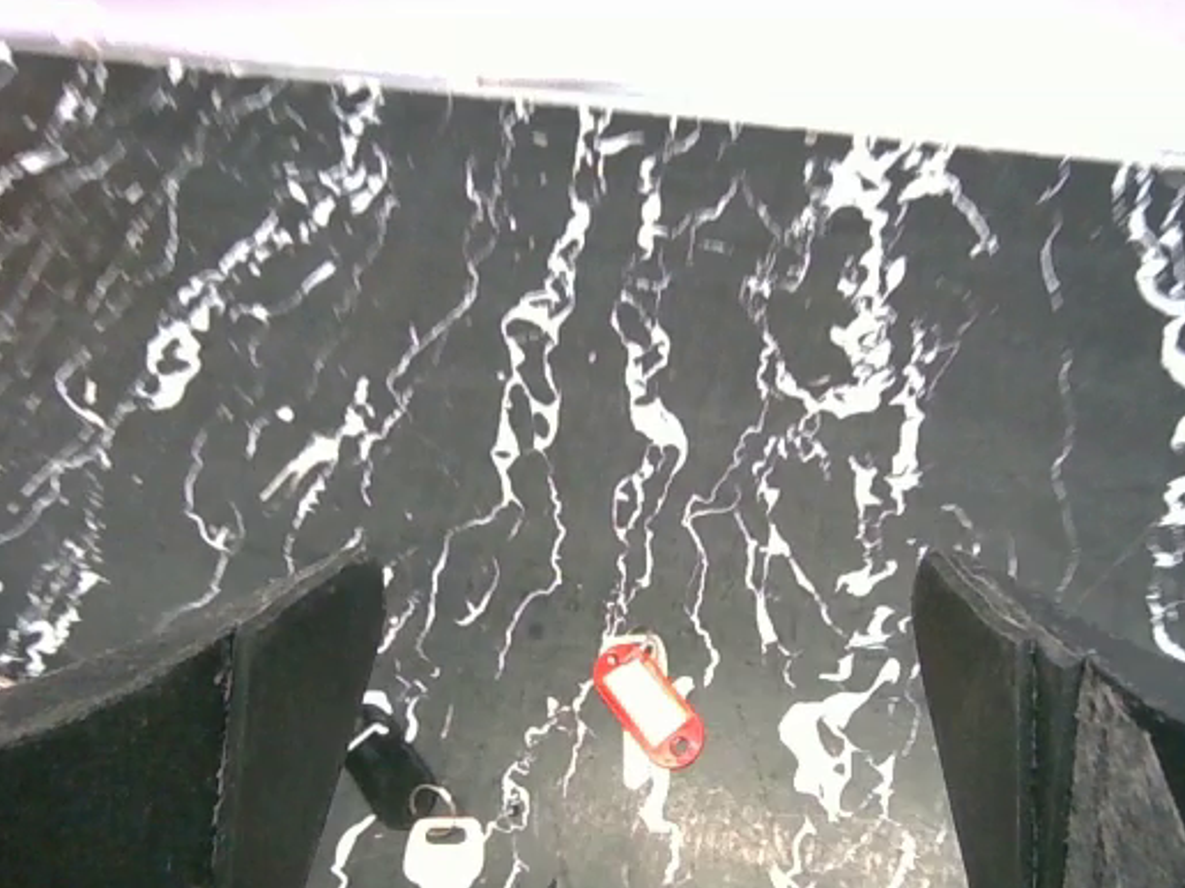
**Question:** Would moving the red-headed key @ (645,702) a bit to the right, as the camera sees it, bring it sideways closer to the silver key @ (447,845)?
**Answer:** no

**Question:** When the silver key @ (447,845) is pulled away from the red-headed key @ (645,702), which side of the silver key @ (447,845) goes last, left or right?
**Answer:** right

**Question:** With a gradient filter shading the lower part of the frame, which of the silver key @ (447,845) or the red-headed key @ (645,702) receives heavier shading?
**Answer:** the silver key

